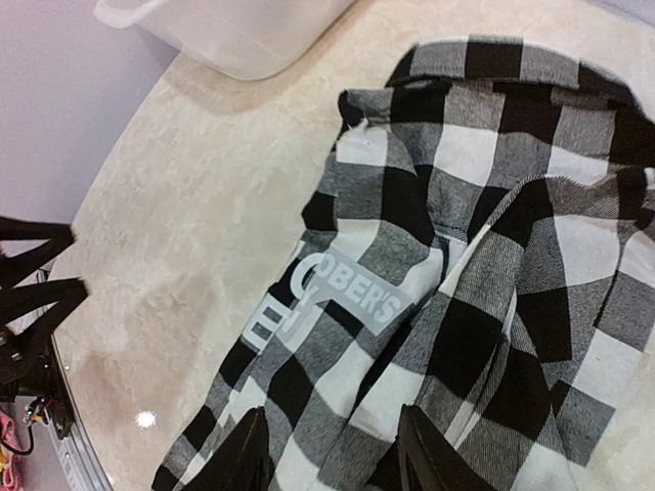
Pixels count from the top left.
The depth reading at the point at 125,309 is 34 centimetres.
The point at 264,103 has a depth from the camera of 31 centimetres.
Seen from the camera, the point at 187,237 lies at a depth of 31 centimetres.
